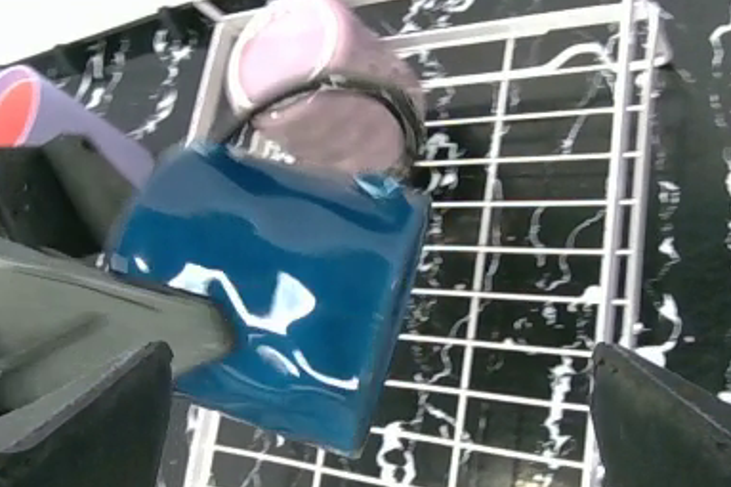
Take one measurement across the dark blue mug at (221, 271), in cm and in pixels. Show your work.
True span ≈ 8.7 cm
Edges: (113, 238), (400, 326)
Span in pixels = √((400 − 113)² + (326 − 238)²) = 300 px
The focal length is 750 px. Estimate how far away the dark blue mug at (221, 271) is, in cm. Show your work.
Depth = focal length × true span ÷ span in pixels = 750 × 8.7 ÷ 300 = 21.7 cm
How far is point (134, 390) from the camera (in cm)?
12.9
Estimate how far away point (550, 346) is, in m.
0.420
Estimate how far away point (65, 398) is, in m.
0.112
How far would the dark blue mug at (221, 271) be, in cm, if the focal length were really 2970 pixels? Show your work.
Depth = focal length × true span ÷ span in pixels = 2970 × 8.7 ÷ 300 = 86.1 cm
